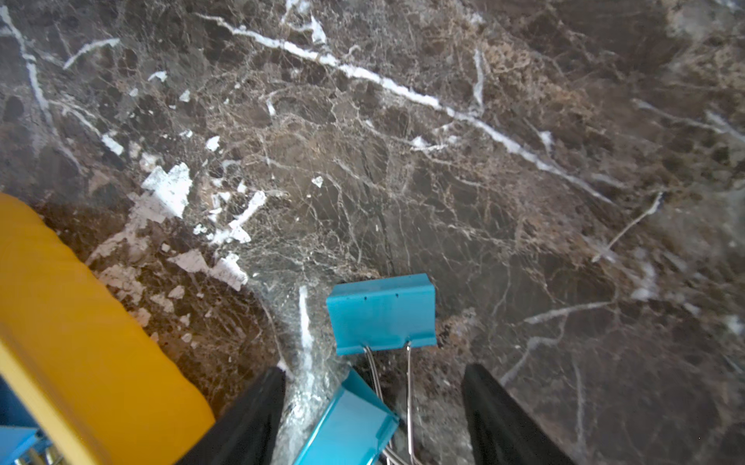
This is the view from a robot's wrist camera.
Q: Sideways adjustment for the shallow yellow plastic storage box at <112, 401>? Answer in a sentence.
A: Seen from the wrist camera, the shallow yellow plastic storage box at <112, 401> is offset from the fingertips by 9.8 centimetres left.
